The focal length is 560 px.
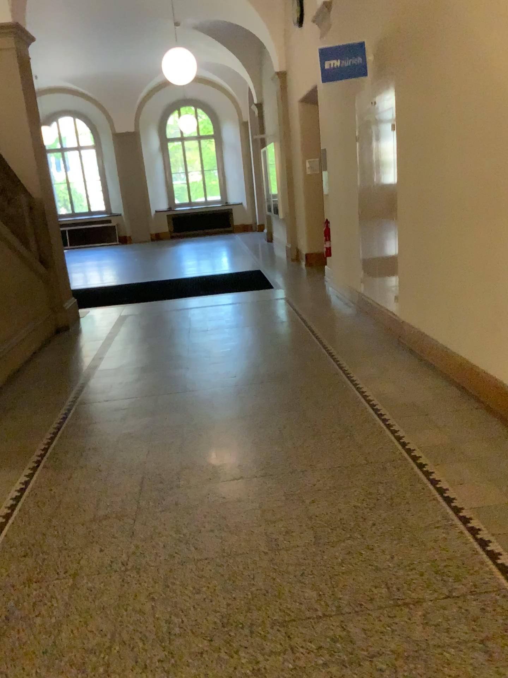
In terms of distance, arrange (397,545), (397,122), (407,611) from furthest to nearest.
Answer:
(397,122) > (397,545) > (407,611)

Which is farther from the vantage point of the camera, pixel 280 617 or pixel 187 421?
pixel 187 421

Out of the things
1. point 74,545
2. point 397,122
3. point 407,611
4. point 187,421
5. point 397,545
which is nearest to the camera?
point 407,611

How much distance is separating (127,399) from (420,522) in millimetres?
2406

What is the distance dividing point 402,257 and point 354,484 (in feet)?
8.19

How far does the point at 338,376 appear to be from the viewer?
422cm

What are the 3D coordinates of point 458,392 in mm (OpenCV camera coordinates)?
(1366, 402, 3760)

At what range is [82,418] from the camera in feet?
12.7

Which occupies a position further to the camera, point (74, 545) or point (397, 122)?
point (397, 122)

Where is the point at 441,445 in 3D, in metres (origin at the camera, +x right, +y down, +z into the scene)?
(1.02, 0.61, 3.05)

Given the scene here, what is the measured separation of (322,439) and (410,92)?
2.68 meters

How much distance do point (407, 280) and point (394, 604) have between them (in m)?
3.12

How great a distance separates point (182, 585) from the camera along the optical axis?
217 centimetres

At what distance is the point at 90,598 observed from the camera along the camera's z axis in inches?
84.6

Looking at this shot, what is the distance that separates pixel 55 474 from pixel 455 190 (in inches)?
117

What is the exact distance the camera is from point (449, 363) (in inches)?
154

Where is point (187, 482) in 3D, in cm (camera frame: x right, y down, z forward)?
(-34, 78, 293)

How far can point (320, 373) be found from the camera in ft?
14.2

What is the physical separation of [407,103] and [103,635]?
399 cm

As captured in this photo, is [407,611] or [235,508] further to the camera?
[235,508]

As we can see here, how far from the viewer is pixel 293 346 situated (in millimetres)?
4988

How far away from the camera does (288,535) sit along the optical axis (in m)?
2.42

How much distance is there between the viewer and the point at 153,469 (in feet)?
10.2
